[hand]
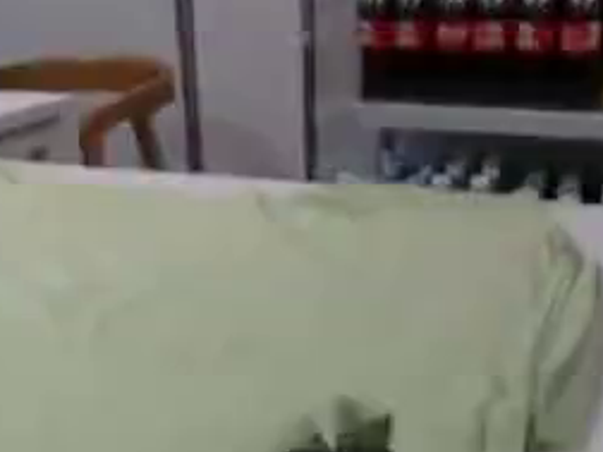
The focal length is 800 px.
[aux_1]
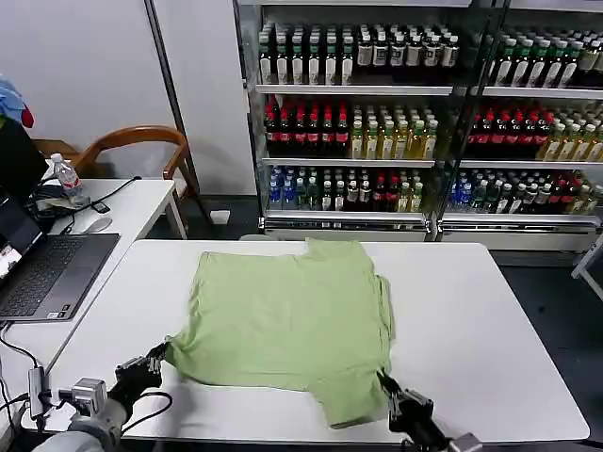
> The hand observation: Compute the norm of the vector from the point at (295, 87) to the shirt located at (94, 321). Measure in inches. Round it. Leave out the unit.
68
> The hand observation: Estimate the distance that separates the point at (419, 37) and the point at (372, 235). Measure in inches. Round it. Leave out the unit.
35
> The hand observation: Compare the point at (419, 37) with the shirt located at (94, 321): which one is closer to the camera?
shirt located at (94, 321)
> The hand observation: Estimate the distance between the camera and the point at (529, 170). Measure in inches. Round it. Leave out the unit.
60
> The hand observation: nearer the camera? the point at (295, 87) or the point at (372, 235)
point at (372, 235)
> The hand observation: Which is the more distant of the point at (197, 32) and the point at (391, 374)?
point at (197, 32)
